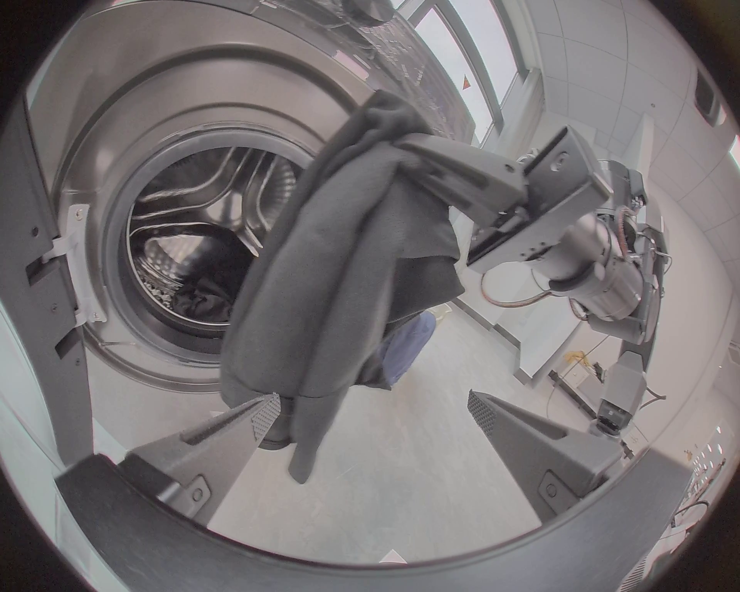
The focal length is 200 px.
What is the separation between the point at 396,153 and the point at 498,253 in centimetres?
8.5

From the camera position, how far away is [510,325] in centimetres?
210.9

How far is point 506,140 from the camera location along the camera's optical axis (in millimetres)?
1323

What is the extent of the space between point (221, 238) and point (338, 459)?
0.651 m

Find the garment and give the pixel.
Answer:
[332, 269]

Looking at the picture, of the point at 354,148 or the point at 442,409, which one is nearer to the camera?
the point at 354,148

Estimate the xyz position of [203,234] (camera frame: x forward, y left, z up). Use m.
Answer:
(0.365, 0.379, 0.138)

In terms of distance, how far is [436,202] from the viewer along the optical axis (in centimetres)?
11.3

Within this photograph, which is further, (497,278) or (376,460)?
(497,278)

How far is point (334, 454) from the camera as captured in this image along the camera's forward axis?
46.4 cm

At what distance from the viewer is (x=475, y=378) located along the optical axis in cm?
113.2

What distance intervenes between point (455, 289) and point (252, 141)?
21.0 cm

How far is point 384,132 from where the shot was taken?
0.273ft

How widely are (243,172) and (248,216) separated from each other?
0.099 m

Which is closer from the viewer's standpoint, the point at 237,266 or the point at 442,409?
the point at 237,266

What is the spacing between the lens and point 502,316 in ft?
7.082

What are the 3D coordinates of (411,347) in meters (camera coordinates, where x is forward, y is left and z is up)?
(0.567, -0.123, -0.153)

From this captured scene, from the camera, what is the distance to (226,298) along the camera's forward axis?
40.2cm
